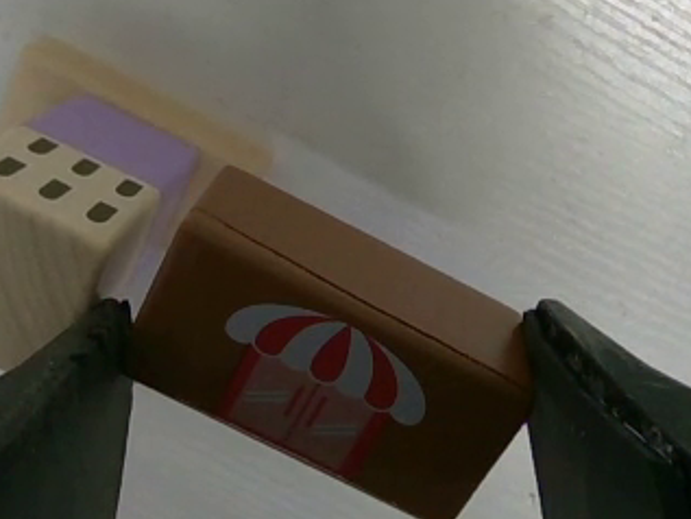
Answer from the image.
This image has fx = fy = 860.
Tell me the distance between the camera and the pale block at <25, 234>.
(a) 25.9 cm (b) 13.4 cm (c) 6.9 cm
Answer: (b)
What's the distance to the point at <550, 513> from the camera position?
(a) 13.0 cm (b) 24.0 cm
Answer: (a)
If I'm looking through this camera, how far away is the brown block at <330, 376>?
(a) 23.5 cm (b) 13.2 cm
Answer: (b)
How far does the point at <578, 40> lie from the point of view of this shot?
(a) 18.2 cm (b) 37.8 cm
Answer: (a)
